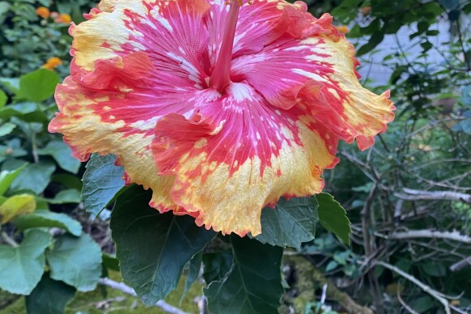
1. Which is closer to where the photo was taken from, the green leaf at pixel <153, 244> or the point at <184, 171>?
point at <184, 171>
2. Which is closer to where the photo was taken from, the thin branch at pixel <436, 296> or the hibiscus flower at pixel <216, 91>?
hibiscus flower
3. Which is closer to where the photo was taken from, the point at <458, 217> or the point at <142, 248>?
point at <142, 248>
4. What is the distance between the camera and the point at <61, 254>? (Unit: inches) Just the number.
15.8
5. Q: distance between the hibiscus flower at pixel <216, 91> and the green leaf at pixel <153, 244>? (Unit: inches) Just the number.
2.9
